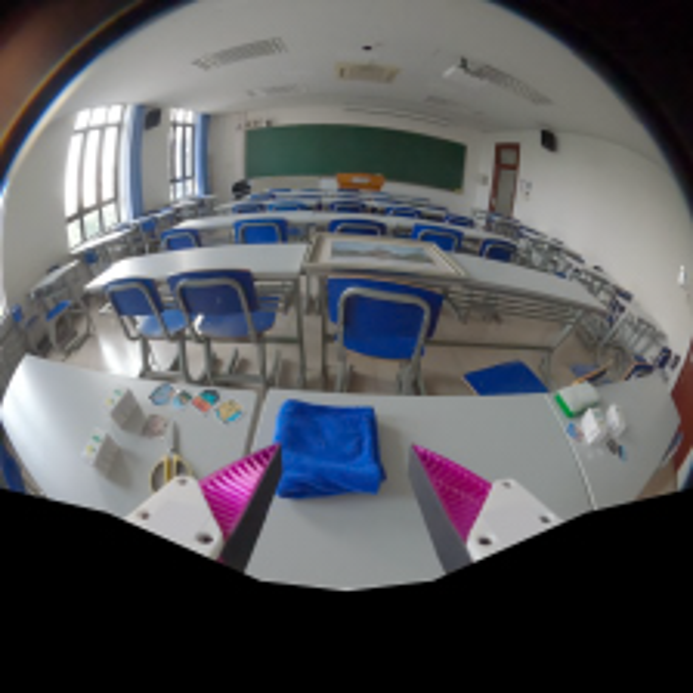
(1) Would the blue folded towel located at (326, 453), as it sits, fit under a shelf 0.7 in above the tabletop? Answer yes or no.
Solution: no
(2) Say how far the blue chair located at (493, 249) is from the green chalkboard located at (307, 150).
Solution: approx 214.5 in
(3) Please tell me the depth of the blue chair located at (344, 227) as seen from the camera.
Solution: The blue chair located at (344, 227) sits about 64.9 in away.
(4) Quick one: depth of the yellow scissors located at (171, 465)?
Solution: About 12.5 in from the camera.
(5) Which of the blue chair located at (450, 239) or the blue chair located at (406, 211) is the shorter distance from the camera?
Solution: Pretty sure it's the blue chair located at (450, 239).
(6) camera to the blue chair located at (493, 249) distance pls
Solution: Close to 69.5 in.
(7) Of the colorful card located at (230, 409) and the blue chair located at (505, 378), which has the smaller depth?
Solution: The colorful card is nearer the lens.
